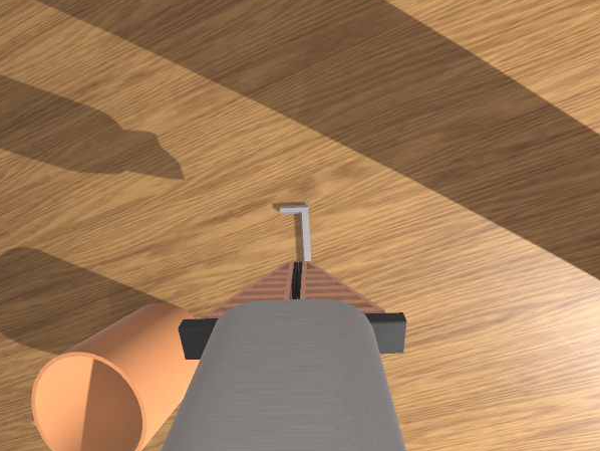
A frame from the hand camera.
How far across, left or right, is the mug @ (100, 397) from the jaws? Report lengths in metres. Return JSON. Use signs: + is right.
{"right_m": -0.172}

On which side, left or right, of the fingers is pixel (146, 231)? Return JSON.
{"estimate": "left"}

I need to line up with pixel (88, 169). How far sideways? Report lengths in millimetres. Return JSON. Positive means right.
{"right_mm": -200}

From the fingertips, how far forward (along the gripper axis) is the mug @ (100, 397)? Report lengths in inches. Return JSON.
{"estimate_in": 1.4}

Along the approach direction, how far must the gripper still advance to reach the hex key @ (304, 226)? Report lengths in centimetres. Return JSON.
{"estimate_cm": 8.1}

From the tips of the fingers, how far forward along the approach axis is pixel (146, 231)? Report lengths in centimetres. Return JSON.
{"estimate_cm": 10.7}

